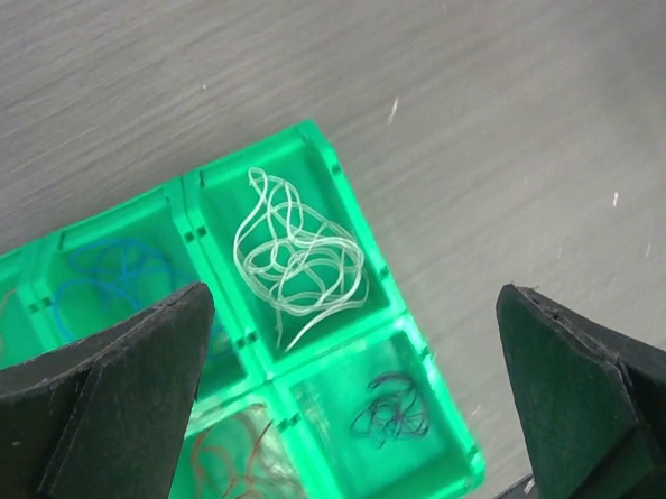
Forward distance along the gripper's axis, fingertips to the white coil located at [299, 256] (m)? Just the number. 0.178
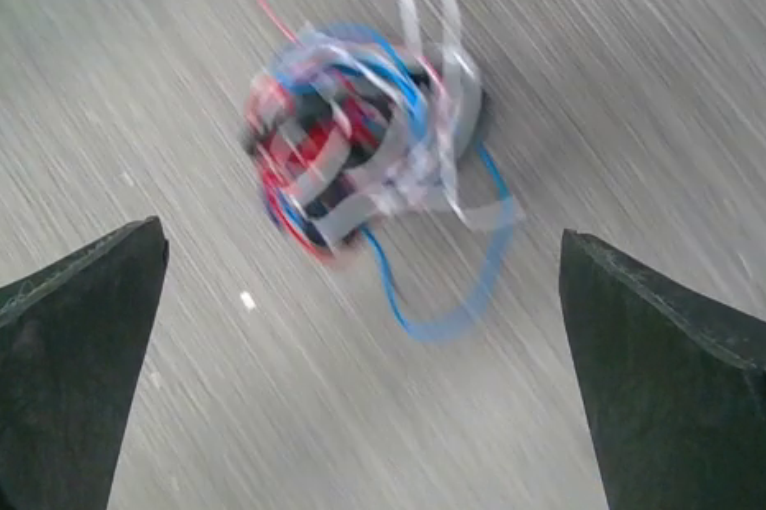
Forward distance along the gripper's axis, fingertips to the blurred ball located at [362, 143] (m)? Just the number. 0.077
